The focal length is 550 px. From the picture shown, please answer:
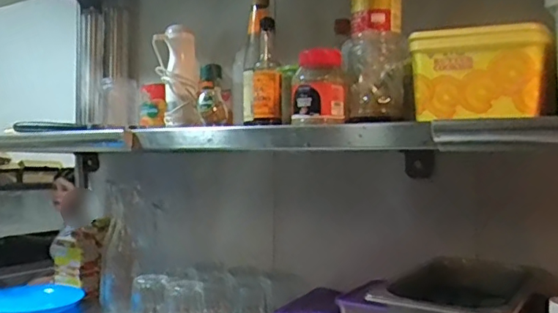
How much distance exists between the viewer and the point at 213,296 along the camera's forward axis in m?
1.040

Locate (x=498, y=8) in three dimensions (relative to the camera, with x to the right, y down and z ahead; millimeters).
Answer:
(300, -203, 749)

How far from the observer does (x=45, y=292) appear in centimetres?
118.5

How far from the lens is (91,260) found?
4.133 ft

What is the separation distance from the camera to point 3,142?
111.1 cm

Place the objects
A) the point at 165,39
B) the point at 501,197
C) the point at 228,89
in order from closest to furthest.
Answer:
the point at 501,197 → the point at 165,39 → the point at 228,89

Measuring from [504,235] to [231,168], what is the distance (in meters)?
0.544

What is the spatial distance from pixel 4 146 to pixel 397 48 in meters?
0.804

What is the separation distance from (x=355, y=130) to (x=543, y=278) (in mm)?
369

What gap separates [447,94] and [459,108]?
0.086ft

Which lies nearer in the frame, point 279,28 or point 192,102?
point 192,102

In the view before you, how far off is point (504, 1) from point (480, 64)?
3.49 inches

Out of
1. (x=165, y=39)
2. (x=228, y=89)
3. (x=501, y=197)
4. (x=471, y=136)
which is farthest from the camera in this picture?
(x=228, y=89)

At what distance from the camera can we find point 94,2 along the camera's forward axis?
4.560 ft

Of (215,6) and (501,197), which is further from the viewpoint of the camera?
(215,6)

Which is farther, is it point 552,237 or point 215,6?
point 215,6

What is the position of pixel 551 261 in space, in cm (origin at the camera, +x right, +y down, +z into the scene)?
(48.1, 18.6, 96.9)

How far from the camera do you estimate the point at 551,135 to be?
1.950 ft

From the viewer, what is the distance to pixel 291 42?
1.133 m

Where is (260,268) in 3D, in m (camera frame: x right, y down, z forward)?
(-0.041, 0.242, 1.188)

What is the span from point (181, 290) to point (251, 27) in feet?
1.596

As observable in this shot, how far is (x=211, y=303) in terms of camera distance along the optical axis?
1039mm

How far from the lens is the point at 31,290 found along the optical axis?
117.5cm
